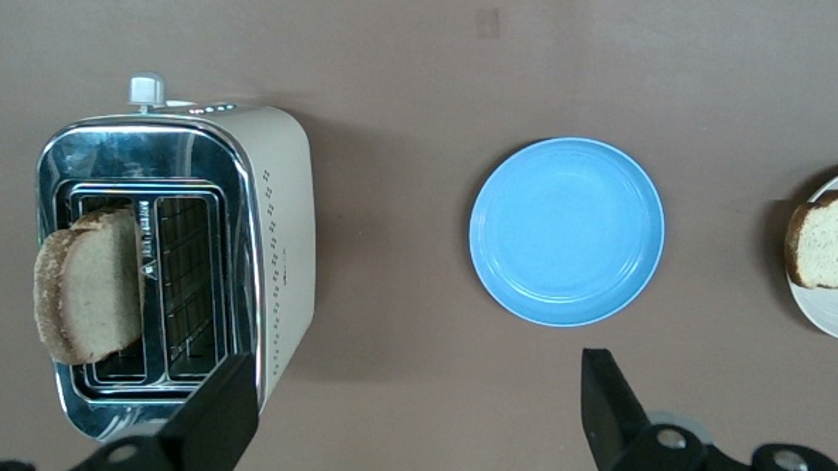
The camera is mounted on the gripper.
Input: In an image editor, if I drag the toaster horizontally until it overlaps the gripper, which direction, right or left, do I drag?
Output: Right
Input: If the blue plate at (x=568, y=215) were pushed a little toward the left edge of the frame, would it get farther from the centre?
Output: No
Input: Relative to the toaster, is steering to the left a move toward or away from it?
Output: Toward
